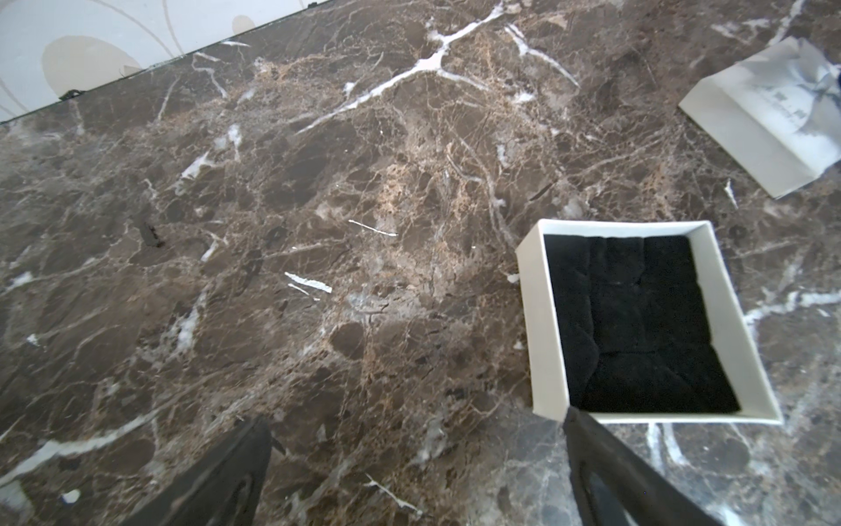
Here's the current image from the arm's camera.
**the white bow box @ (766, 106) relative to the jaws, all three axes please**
right: 7.5 in, up: 3.4 in and forward: 4.6 in

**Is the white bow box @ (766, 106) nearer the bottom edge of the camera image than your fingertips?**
no

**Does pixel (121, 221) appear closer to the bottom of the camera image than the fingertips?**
no

